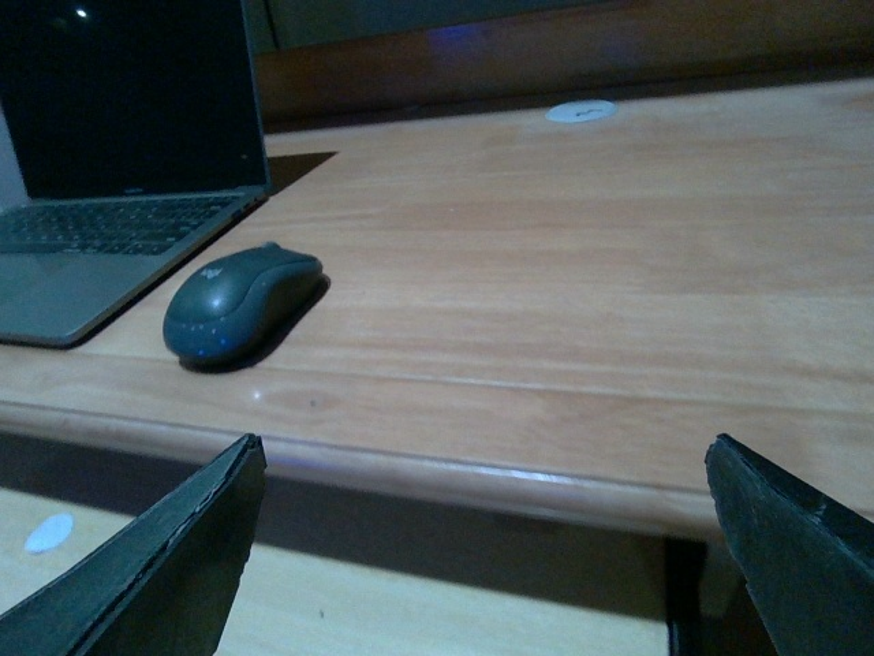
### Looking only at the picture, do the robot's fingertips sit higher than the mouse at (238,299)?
No.

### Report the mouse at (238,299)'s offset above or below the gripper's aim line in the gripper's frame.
It's 0.048 m down in the gripper's frame.

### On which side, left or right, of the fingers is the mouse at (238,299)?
Left, as far as I can tell.

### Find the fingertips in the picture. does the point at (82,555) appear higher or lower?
In the picture, the point at (82,555) appears lower than the fingertips.

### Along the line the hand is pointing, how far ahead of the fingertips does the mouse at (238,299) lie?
0.160 m.

